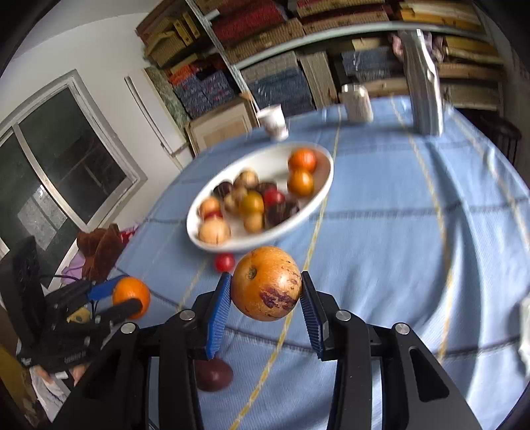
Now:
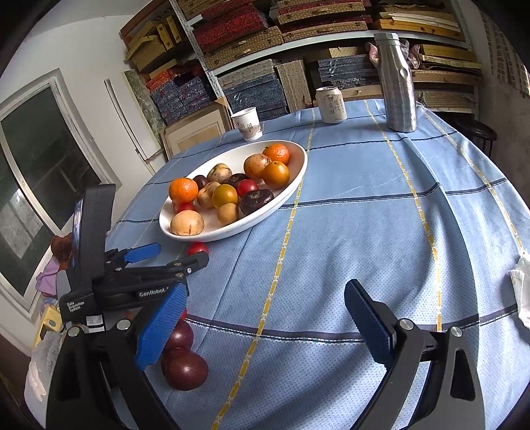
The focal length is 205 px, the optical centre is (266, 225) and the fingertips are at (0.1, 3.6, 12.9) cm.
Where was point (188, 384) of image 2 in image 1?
[213, 386]
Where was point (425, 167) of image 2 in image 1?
[450, 178]
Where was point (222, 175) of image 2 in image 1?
[249, 181]
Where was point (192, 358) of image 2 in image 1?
[218, 362]
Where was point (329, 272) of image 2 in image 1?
[348, 291]
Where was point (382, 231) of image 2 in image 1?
[403, 250]
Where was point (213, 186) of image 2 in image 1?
[240, 194]
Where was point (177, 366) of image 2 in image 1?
[204, 371]
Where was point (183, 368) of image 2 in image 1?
[209, 371]
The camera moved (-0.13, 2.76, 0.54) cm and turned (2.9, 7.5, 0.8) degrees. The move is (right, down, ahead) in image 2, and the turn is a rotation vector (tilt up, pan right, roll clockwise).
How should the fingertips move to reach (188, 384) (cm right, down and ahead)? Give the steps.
In image 1: (213, 386)
Lens distortion: too large to triangulate
Estimated depth: about 11.3 cm
Right of the camera: about -6.0 cm
Down from the camera: about 12.2 cm
From the fingertips = (right, down, depth) - fingertips = (-6.0, 12.2, 11.3) - (0.1, 3.6, 12.9) = (-6.1, 8.6, -1.6) cm
If I closed now, would that point be between the fingertips? no
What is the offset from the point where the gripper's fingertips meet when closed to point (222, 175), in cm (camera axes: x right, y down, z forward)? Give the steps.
In image 1: (249, 181)
Lens distortion: too large to triangulate
Estimated depth: about 32.7 cm
Right of the camera: about -7.2 cm
Down from the camera: about -8.4 cm
From the fingertips = (right, down, depth) - fingertips = (-7.2, -8.4, 32.7) - (0.1, 3.6, 12.9) = (-7.3, -12.0, 19.8) cm
If I closed now, would that point be between the fingertips? no
